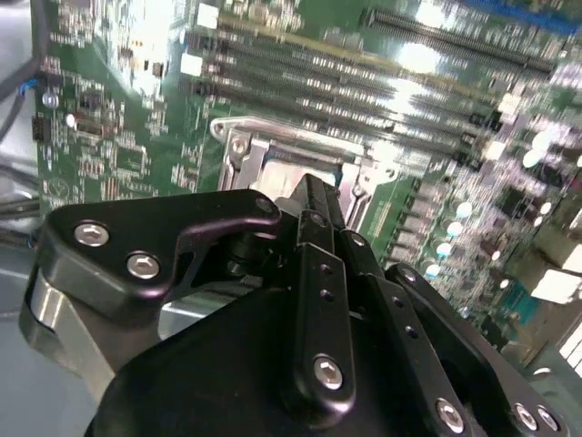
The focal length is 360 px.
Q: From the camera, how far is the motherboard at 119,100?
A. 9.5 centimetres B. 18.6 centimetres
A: B. 18.6 centimetres
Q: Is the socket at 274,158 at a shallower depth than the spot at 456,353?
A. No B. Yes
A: A. No
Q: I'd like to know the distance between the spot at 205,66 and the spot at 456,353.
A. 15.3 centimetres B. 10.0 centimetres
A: A. 15.3 centimetres
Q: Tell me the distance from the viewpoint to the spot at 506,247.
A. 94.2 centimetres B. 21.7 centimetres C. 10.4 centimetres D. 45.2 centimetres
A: B. 21.7 centimetres
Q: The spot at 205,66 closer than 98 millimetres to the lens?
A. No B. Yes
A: A. No
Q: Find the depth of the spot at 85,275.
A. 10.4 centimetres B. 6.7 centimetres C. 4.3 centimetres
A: B. 6.7 centimetres
